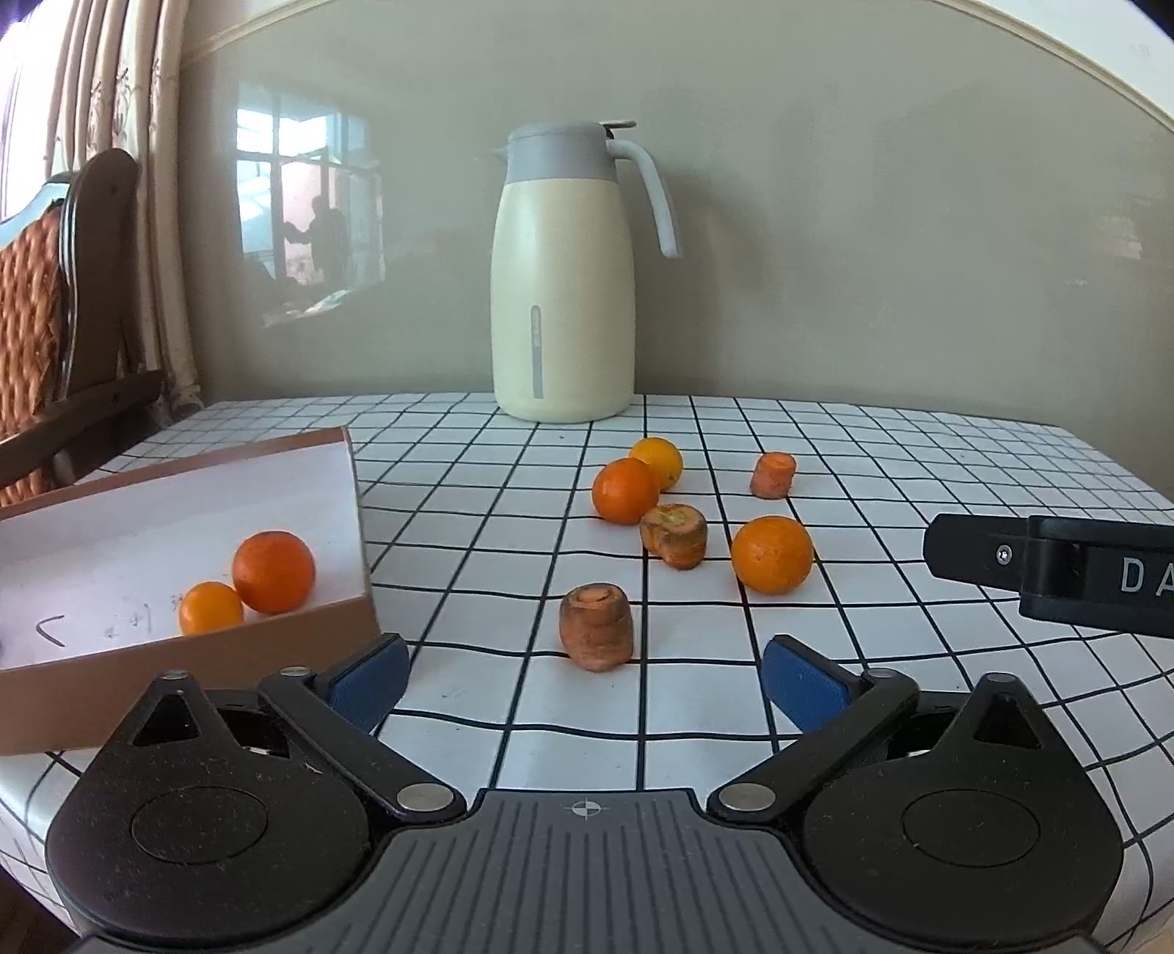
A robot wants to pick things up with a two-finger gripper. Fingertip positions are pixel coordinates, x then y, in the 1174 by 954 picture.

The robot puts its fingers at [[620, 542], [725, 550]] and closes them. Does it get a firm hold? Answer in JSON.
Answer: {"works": true}

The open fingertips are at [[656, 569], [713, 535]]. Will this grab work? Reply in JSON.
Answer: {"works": true}

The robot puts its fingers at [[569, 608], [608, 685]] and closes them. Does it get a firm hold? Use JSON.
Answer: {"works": true}

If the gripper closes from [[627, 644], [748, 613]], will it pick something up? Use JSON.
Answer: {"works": false, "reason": "finger_hits_object"}

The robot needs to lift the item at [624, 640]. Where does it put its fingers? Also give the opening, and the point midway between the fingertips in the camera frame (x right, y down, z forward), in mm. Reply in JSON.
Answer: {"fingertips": [[535, 641], [660, 641]], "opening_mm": 50, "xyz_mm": [4, 54, 215]}

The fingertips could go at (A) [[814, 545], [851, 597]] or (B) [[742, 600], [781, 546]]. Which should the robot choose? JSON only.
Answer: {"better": "B", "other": "misses"}

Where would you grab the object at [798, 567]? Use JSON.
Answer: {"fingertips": [[710, 594], [829, 558]]}

